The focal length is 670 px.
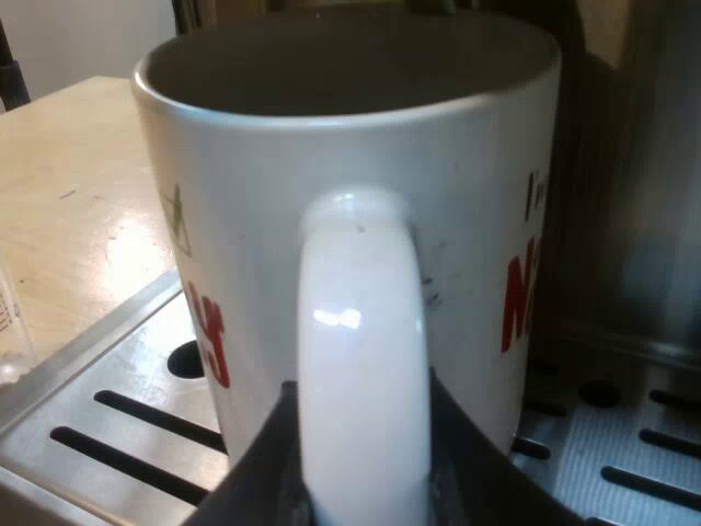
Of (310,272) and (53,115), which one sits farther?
(53,115)

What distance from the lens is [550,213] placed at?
188 millimetres

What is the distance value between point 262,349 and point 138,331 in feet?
0.341

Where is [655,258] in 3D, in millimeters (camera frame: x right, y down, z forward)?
(79, -5, 181)

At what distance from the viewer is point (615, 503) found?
154 mm

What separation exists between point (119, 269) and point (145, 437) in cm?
19.7

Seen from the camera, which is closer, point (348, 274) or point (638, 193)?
point (348, 274)

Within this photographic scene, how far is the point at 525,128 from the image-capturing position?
0.116m

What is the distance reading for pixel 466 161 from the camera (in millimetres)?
110

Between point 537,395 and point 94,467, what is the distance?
0.384 ft

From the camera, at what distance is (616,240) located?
18.3 cm

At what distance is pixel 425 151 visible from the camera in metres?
0.106

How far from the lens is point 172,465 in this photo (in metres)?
0.169

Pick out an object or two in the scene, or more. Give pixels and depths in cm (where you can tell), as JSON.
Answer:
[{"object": "clear glass", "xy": [10, 329]}, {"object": "mug", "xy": [329, 141], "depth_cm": 10.2}, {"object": "slotted tray", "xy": [110, 426], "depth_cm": 18.1}, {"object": "white handle", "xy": [360, 362], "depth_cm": 8.2}]

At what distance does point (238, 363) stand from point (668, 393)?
118 mm

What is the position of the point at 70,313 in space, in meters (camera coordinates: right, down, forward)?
(-0.139, 0.019, 0.324)

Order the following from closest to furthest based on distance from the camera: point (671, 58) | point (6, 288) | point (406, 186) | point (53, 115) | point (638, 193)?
1. point (406, 186)
2. point (671, 58)
3. point (638, 193)
4. point (6, 288)
5. point (53, 115)

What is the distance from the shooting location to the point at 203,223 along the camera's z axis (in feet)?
0.388
